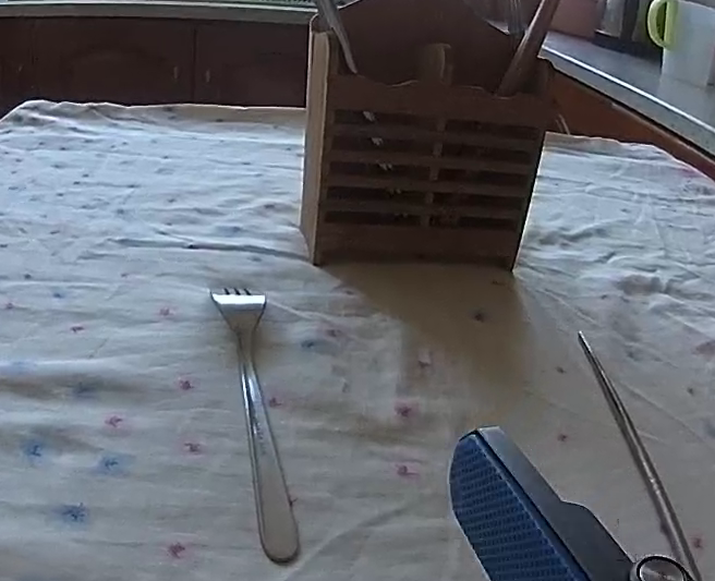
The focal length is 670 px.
In camera coordinates, the spot at pixel [622, 481] has a depth of 275 mm.
In camera coordinates, the spot at pixel [68, 341] has a depth of 298 mm.
Looking through the camera, the spot at pixel [640, 423] is about 314 mm away.
The segment joining the spot at pixel [68, 341] and the spot at pixel [622, 481] has a length of 265 mm.
Ranking the spot at pixel [48, 134] and the spot at pixel [622, 317] by depth, the farther comes out as the spot at pixel [48, 134].
